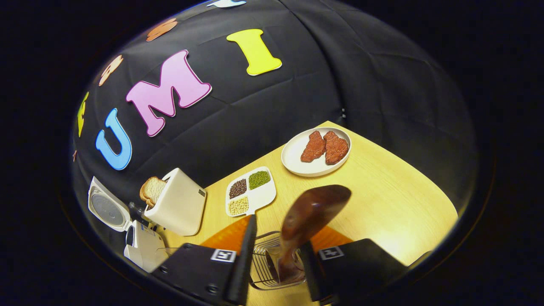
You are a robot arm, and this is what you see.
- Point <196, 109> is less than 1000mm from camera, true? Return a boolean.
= True
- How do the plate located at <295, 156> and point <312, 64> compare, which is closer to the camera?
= plate located at <295, 156>
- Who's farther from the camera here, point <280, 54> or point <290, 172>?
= point <280, 54>
